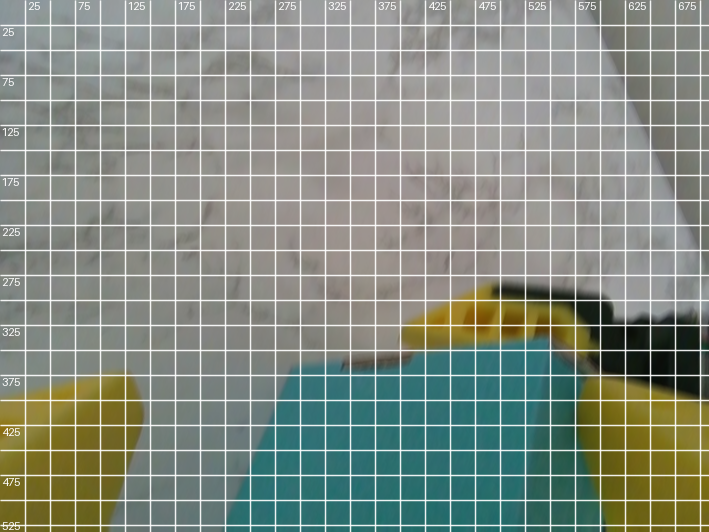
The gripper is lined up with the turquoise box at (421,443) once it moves 1.6 cm to the right and 1.9 cm down.
